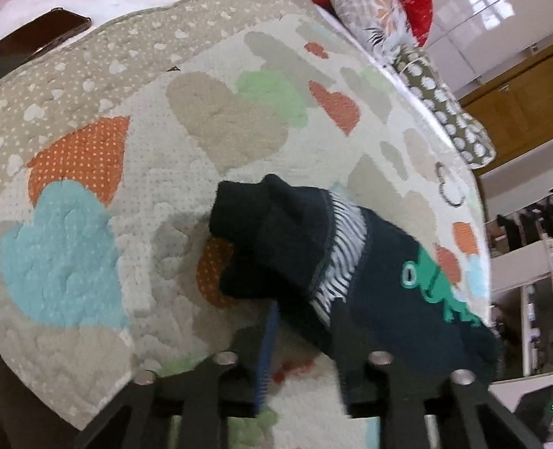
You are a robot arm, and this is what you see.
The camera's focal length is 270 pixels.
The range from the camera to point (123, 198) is 6.4 inches.
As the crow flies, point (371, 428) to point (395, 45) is 34.6 inches.
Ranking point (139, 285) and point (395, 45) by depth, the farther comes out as point (395, 45).
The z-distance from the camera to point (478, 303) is 15.5 inches.
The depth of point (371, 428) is 7.6 inches.
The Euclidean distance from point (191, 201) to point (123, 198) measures 2.0 inches.
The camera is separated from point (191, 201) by 7.5 inches.
